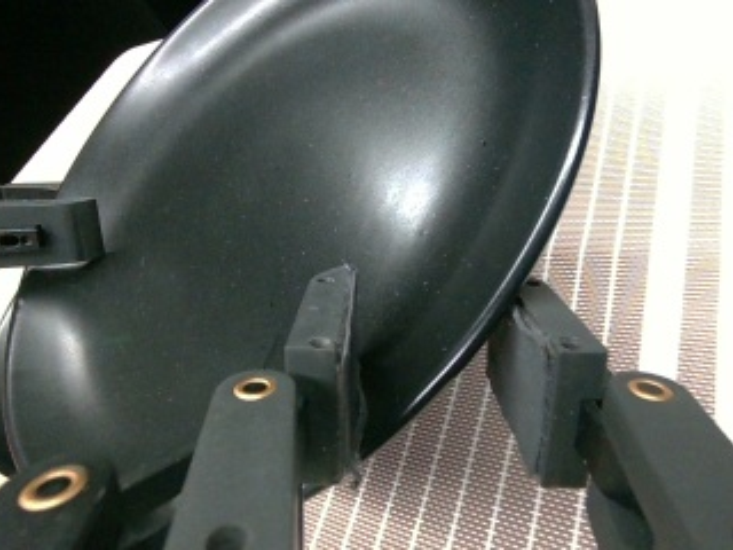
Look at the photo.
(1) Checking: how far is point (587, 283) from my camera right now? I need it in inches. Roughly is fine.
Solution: I'd estimate 8 inches.
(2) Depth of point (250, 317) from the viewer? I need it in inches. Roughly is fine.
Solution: Approximately 6 inches.
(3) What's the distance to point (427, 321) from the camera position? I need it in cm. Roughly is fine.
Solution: Close to 9 centimetres.
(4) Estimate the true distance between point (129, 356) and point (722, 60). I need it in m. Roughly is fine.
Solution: I'd say 0.28 metres.
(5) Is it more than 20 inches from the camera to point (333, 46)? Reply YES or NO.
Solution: NO
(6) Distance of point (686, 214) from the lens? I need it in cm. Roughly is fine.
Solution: Maybe 19 centimetres.
